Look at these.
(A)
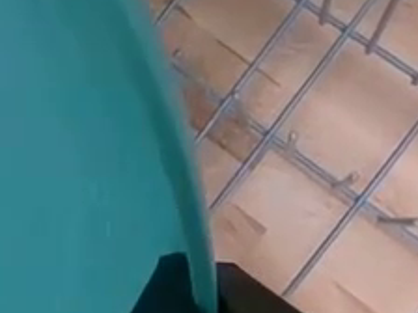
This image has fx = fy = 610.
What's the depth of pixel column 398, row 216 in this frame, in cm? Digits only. 39.9
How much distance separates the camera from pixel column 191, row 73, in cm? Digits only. 42.5
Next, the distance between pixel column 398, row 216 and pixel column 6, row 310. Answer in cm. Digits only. 30.0
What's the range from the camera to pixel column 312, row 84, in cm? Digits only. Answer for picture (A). 41.4
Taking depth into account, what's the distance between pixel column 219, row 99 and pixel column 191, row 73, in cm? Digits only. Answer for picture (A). 2.7
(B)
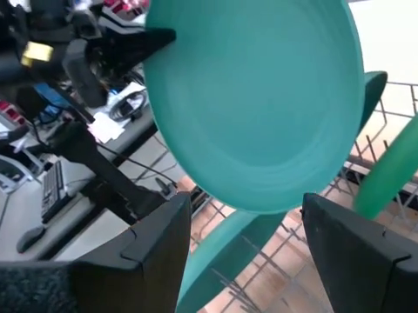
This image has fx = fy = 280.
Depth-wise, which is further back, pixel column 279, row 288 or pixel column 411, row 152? pixel column 279, row 288
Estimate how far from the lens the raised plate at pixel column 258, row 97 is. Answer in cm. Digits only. 27.4
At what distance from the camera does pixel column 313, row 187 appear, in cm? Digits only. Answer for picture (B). 23.4
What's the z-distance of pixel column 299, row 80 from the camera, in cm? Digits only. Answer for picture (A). 41.6
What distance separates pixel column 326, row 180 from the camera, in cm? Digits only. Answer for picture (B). 22.2
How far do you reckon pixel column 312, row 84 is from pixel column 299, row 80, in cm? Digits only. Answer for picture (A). 0.9
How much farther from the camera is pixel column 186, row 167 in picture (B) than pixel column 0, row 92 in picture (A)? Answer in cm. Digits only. 21.8
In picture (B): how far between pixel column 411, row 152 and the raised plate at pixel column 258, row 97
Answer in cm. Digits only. 18.3
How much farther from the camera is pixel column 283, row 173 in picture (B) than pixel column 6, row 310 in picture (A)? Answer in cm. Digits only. 11.5
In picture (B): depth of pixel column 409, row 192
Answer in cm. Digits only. 48.8
